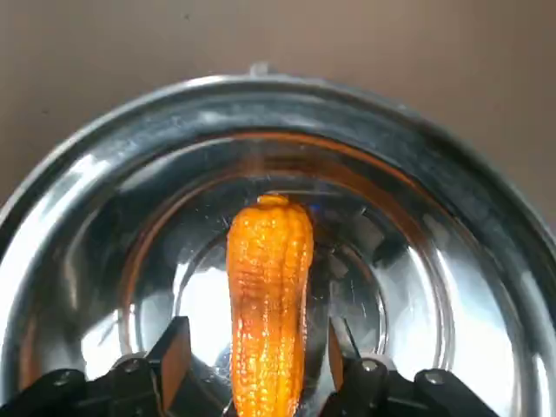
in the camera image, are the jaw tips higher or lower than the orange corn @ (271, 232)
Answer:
lower
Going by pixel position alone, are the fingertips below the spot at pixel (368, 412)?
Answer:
no
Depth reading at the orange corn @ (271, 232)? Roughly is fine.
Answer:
approximately 7 in
